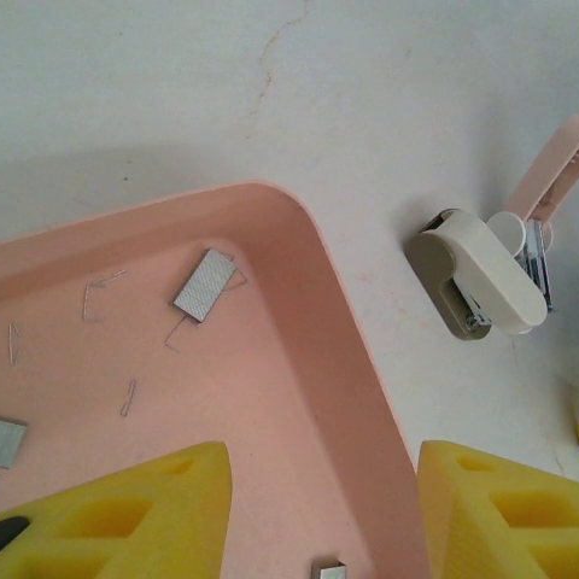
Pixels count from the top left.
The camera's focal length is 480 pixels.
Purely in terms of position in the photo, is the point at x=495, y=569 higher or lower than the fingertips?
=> lower
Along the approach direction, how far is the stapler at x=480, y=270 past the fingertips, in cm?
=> approximately 12.3 cm
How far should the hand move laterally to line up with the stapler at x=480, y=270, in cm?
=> right by 7.0 cm
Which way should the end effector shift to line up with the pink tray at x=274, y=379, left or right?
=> left
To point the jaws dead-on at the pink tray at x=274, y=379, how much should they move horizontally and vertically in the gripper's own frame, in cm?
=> left by 1.9 cm; down by 4.0 cm
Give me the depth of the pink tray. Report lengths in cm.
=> approximately 18.5 cm
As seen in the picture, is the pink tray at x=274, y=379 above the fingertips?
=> yes
